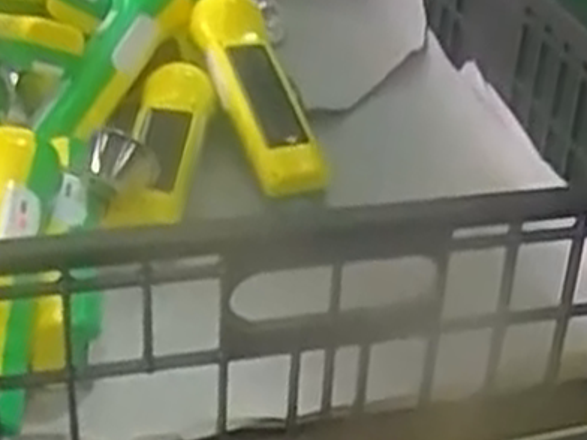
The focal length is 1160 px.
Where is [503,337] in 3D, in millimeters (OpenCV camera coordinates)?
(100, 56, 549)

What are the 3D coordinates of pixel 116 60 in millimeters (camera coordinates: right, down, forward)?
(-109, -98, 710)

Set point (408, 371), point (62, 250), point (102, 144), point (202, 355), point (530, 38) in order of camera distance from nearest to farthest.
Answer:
point (62, 250)
point (202, 355)
point (408, 371)
point (102, 144)
point (530, 38)

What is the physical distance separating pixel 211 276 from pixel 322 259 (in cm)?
4.6

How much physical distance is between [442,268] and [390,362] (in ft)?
0.178

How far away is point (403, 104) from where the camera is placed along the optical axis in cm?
83.3

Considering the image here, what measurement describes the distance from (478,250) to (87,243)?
16.6 cm

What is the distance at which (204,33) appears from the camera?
0.751 m

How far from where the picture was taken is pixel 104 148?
618mm

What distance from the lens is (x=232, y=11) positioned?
0.752 meters

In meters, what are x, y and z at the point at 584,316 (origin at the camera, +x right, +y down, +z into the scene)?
(0.137, 0.045, 0.541)

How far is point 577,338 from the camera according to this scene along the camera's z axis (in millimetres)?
555

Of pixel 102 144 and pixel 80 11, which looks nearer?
pixel 102 144

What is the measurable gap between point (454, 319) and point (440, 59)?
13.16 inches

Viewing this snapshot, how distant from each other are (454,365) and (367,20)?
43.8 centimetres

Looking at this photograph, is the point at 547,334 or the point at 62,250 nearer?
the point at 62,250

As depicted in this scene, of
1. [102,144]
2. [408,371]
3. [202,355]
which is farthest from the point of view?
[102,144]

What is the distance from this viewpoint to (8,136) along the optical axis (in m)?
0.591

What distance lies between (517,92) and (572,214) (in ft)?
0.905

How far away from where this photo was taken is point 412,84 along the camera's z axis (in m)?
0.839

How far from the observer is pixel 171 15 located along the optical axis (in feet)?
2.481

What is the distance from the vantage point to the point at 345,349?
49.7cm
